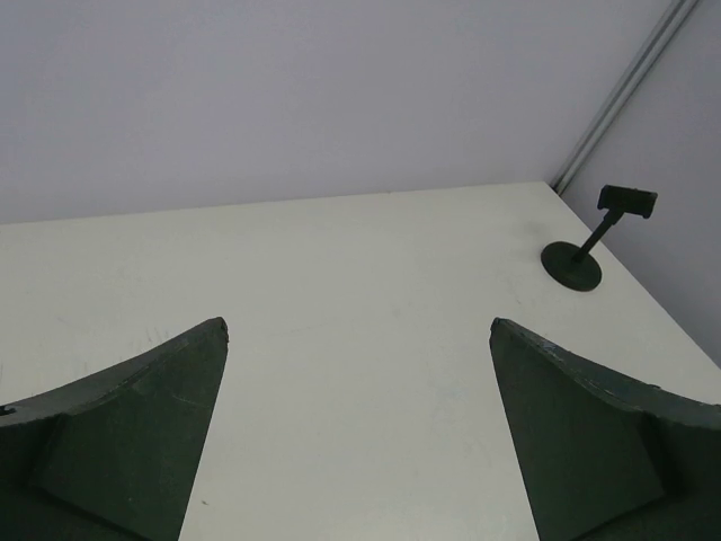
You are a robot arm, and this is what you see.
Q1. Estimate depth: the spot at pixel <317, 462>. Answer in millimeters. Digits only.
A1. 481

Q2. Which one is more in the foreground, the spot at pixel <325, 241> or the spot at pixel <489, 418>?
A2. spot at pixel <489, 418>

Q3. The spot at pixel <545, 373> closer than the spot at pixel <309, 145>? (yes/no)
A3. yes

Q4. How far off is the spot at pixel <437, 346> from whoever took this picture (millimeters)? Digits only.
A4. 619

